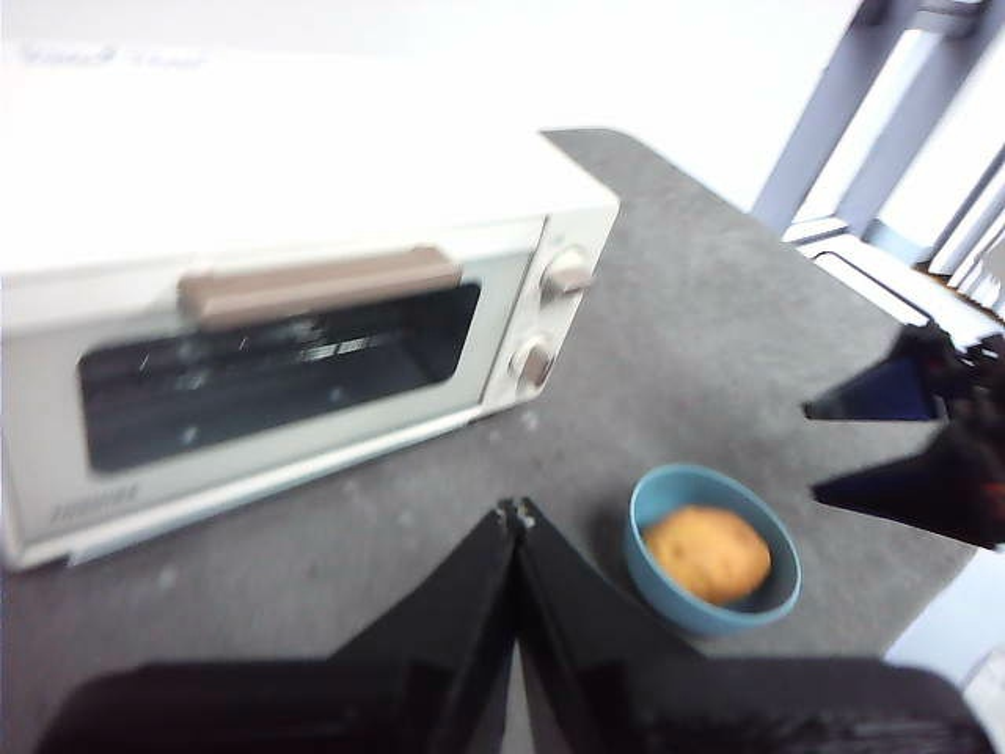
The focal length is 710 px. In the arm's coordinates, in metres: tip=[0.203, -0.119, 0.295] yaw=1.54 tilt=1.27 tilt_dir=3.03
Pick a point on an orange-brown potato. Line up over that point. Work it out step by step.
Orange-brown potato: pixel (707, 553)
Where the gripper would land: below the picture
Gap right in the picture ≈ 0.194 m
Gap up in the picture ≈ 0.221 m
Picture right, in the arm's axes = (cos(yaw), sin(yaw)) = (cos(1.54), sin(1.54)) = (0.031, 1.000)
Picture up, in the arm's axes = (-sin(yaw), cos(yaw)) = (-1.000, 0.031)
Move = gap right × picture right + gap up × picture up = 0.194 × (0.031, 1.000) + 0.221 × (-1.000, 0.031) = (-0.215, 0.201) m
Goal = tip + move = (0.203, -0.119) + (-0.215, 0.201) = (-0.012, 0.082) m
Length of the move = √((-0.215)² + 0.201²) = 0.294 m
Lined up to begin with (within 0.02 m)? 0.294 ≥ 0.02, so no
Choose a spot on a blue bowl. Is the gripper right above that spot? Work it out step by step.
Blue bowl: pixel (647, 533)
Where the gripper would land: below the picture
Gap right in the picture ≈ 0.163 m
Gap up in the picture ≈ 0.245 m
Picture right, in the arm's axes = (cos(yaw), sin(yaw)) = (cos(1.54), sin(1.54)) = (0.031, 1.000)
Picture up, in the arm's axes = (-sin(yaw), cos(yaw)) = (-1.000, 0.031)
Move = gap right × picture right + gap up × picture up = 0.163 × (0.031, 1.000) + 0.245 × (-1.000, 0.031) = (-0.240, 0.171) m
Goal = tip + move = (0.203, -0.119) + (-0.240, 0.171) = (-0.037, 0.052) m
Length of the move = √((-0.240)² + 0.171²) = 0.295 m
Lined up (within 0.02 m)? 0.295 ≥ 0.02, so no
